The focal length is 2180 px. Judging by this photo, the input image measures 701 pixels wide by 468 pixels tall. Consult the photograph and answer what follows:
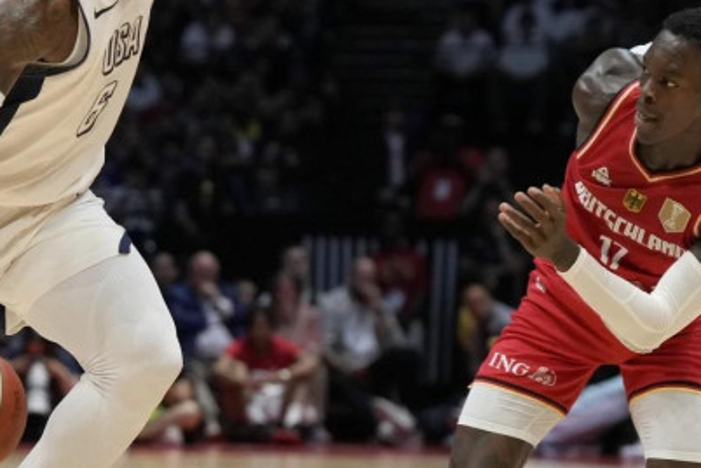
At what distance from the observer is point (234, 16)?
2058 centimetres

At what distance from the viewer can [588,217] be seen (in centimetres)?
595

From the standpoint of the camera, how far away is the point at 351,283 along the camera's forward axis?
1657 cm

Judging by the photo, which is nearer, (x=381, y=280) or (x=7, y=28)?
(x=7, y=28)

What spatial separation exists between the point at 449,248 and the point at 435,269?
0.66 ft

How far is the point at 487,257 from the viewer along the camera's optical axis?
17.1m

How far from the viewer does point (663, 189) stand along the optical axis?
5.77m

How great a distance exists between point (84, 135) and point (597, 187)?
1.41 meters

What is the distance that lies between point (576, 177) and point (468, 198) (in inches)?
444

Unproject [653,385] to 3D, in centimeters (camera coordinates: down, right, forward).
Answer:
(40, 80, 577)

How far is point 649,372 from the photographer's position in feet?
19.0

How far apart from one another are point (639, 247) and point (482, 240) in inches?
443

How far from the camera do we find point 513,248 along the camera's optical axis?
55.3 ft

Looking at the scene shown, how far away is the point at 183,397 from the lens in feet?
51.4

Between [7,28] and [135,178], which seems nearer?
[7,28]

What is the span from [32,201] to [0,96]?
0.40 metres

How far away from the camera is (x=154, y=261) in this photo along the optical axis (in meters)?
16.6

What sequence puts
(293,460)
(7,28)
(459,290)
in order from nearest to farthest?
1. (7,28)
2. (293,460)
3. (459,290)

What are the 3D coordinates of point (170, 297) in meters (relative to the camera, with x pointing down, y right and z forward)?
(0.47, -1.33, 16.09)

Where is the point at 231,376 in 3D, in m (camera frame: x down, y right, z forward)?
(1.03, -0.86, 15.76)

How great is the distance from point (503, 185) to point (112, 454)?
12000 mm

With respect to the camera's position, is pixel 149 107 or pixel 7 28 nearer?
pixel 7 28

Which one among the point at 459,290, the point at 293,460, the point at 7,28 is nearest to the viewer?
the point at 7,28
